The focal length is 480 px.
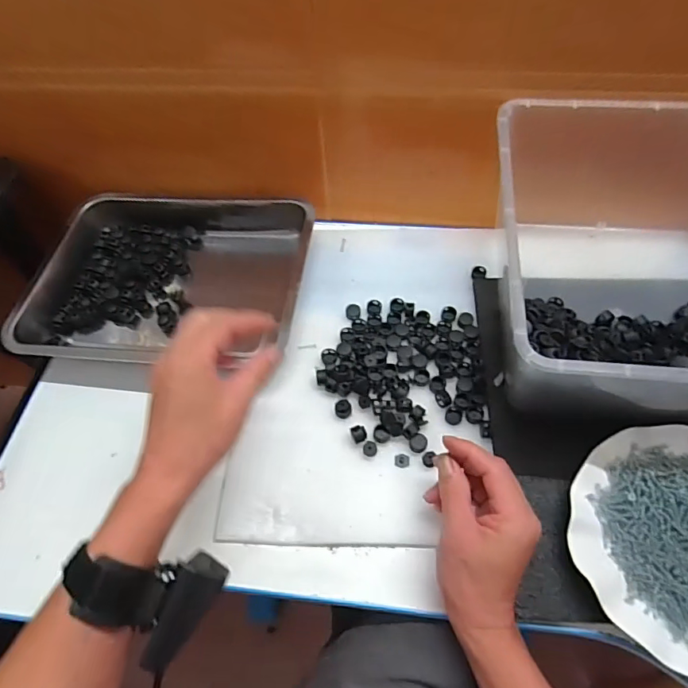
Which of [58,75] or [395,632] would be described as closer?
[395,632]

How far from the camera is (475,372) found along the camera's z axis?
492mm

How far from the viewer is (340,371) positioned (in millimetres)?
487

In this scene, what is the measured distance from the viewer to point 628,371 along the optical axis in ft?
1.08

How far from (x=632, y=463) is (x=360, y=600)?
0.849ft

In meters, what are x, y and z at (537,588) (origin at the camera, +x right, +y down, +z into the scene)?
(0.155, 0.196, 0.387)

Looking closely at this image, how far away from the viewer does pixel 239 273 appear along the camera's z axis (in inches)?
22.67

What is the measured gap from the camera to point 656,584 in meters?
0.37

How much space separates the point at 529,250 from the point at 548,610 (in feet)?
1.23

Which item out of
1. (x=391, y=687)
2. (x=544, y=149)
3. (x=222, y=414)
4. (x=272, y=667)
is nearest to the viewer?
(x=222, y=414)

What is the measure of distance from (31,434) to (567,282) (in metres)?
0.61

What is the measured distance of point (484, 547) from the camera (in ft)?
1.12

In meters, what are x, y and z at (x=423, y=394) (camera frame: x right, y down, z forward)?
(0.080, 0.051, 0.485)

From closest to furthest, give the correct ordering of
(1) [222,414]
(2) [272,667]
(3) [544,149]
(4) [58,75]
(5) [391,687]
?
(1) [222,414] → (5) [391,687] → (3) [544,149] → (4) [58,75] → (2) [272,667]

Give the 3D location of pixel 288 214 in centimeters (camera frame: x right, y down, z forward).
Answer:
(-7.2, -16.9, 62.4)

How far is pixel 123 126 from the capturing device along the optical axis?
1.989ft

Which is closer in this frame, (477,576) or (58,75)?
(477,576)

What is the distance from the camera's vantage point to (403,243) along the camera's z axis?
0.60 m

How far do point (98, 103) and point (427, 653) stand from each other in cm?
68.2

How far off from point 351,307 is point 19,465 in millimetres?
379

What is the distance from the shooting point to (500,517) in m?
0.34

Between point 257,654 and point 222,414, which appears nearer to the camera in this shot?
point 222,414

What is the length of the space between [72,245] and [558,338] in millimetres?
560
